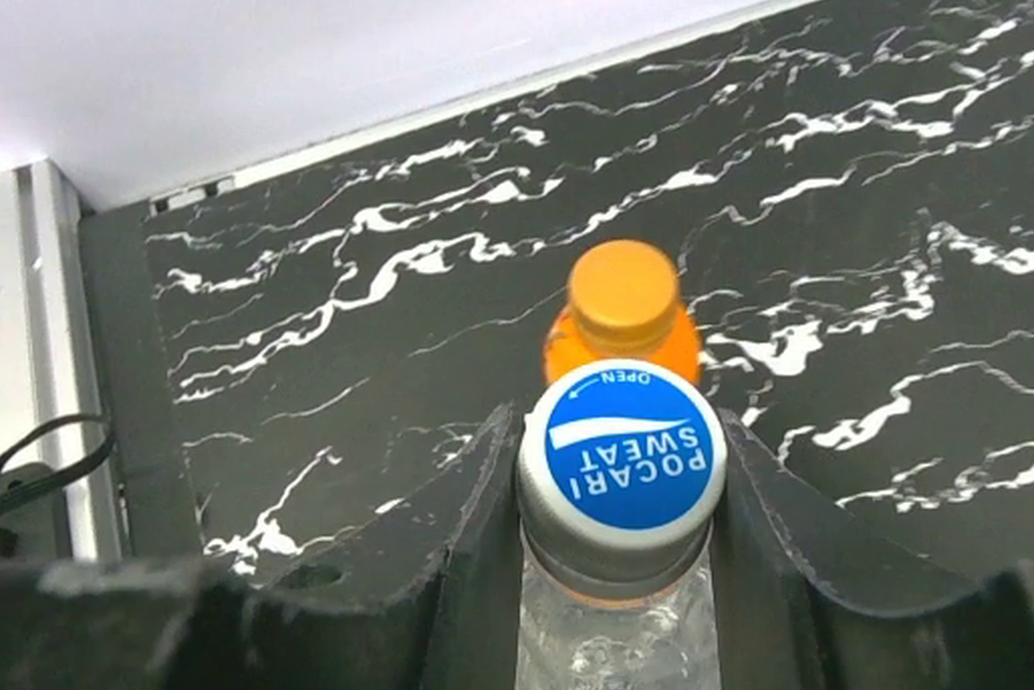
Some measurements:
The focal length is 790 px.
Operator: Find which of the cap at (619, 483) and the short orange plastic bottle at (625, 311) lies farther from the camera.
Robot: The short orange plastic bottle
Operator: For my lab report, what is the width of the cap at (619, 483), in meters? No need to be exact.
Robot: 0.03 m
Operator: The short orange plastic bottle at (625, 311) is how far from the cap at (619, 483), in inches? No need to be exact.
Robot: 7 in
